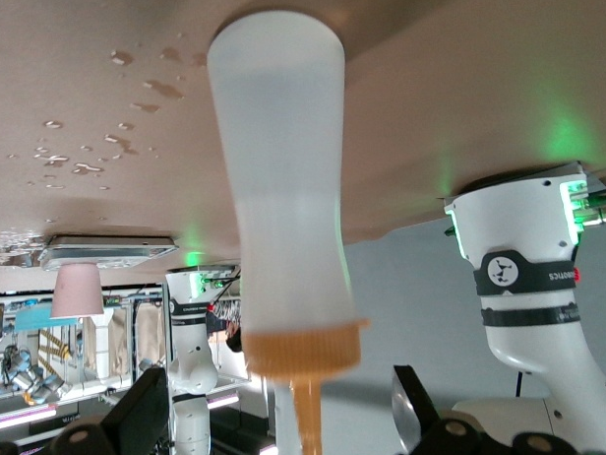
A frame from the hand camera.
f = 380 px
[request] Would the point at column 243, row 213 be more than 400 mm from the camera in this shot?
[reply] No.
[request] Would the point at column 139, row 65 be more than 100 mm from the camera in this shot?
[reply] Yes.
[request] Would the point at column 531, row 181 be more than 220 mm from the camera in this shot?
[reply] Yes.
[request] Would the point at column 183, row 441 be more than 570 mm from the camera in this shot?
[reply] Yes.
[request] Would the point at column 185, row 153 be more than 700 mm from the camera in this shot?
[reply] No.
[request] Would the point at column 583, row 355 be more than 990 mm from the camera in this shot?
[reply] No.
